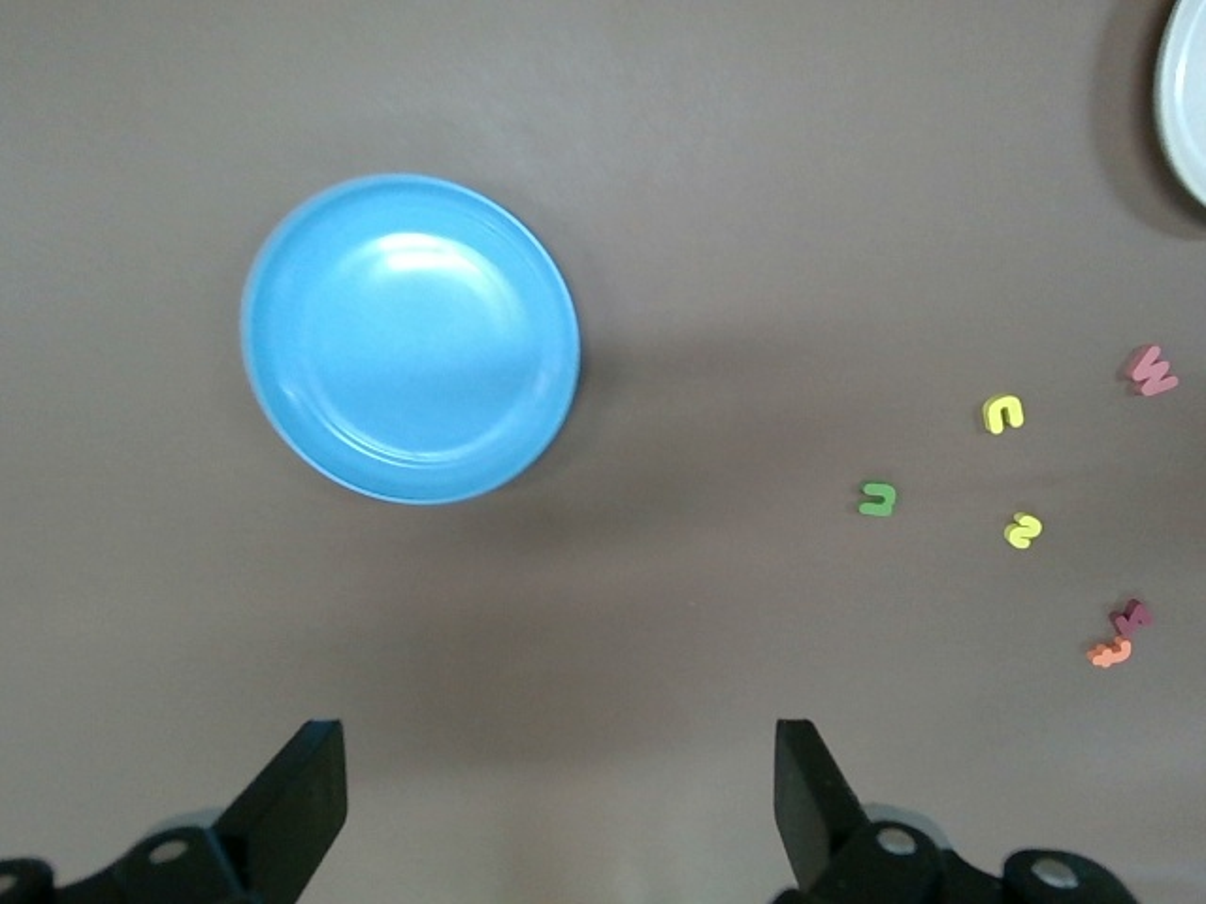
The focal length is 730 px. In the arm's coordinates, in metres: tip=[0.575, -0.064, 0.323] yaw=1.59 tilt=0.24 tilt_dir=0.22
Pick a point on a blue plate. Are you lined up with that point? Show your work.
Blue plate: pixel (411, 353)
Where the gripper would land: (565, 403)
Offset right in the picture ≈ -0.095 m
Offset up in the picture ≈ 0.031 m
Picture right, in the arm's axes = (cos(yaw), sin(yaw)) = (cos(1.59), sin(1.59)) = (-0.019, 1.000)
Picture up, in the arm's axes = (-sin(yaw), cos(yaw)) = (-1.000, -0.019)
Move = offset right * picture right + offset up * picture up = -0.095 * (-0.019, 1.000) + 0.031 * (-1.000, -0.019) = (-0.029, -0.096) m
Goal = tip + move = (0.575, -0.064) + (-0.029, -0.096) = (0.546, -0.160) m
Length of the move = sqrt((-0.029)^2 + (-0.096)^2) = 0.100 m
Lined up (within 0.02 m)? 0.100 >= 0.02, so no
